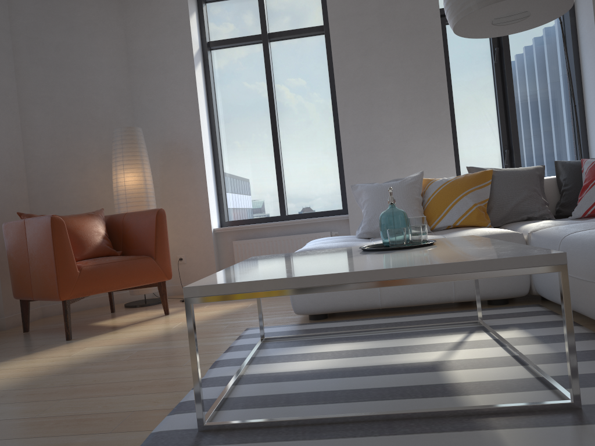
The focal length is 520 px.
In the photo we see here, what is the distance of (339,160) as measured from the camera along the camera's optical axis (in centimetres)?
510

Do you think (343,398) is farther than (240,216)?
No

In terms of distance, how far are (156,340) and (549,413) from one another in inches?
85.7

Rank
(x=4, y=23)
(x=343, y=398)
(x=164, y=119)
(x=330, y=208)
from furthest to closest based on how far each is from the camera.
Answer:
(x=330, y=208), (x=164, y=119), (x=4, y=23), (x=343, y=398)

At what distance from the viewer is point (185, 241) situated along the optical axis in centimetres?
493

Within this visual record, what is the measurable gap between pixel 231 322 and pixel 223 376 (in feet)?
4.03

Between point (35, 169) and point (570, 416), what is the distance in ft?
14.2

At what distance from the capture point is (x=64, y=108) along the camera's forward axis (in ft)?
15.0

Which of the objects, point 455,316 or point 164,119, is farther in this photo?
point 164,119

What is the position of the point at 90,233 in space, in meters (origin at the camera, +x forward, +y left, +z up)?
(3.70, 1.49, -0.08)

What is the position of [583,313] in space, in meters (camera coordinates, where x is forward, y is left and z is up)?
(2.26, -1.25, -0.40)

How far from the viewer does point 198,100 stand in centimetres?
489

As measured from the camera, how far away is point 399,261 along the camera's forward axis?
1.62 m

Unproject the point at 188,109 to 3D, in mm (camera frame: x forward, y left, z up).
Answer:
(4898, 1036, 1080)

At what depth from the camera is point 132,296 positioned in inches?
190

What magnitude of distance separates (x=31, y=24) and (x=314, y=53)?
2.58m

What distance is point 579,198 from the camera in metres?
3.30

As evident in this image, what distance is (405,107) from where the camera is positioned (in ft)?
15.4

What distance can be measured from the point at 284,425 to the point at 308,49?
4412 mm

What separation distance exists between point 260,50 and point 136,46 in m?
1.21

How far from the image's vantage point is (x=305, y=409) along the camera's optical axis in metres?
1.62

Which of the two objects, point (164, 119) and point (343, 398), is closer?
point (343, 398)

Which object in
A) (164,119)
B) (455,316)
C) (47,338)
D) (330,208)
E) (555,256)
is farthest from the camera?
(330,208)
